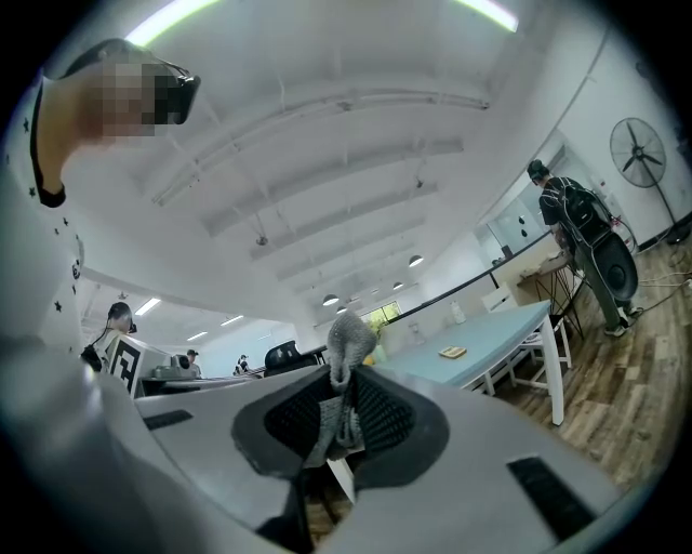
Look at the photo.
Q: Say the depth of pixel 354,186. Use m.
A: 3.189 metres
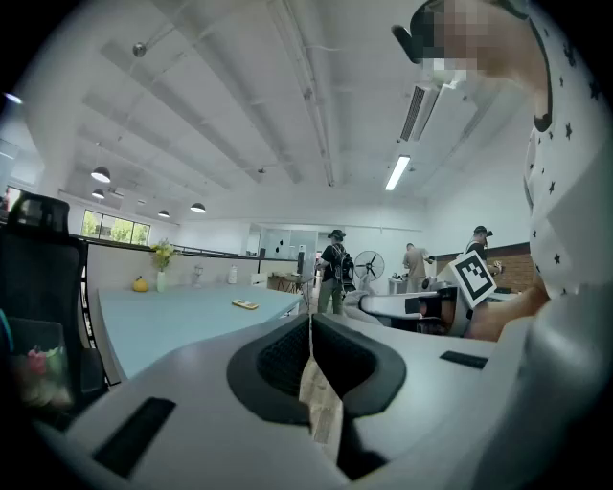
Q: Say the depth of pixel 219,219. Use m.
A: 5.116 metres
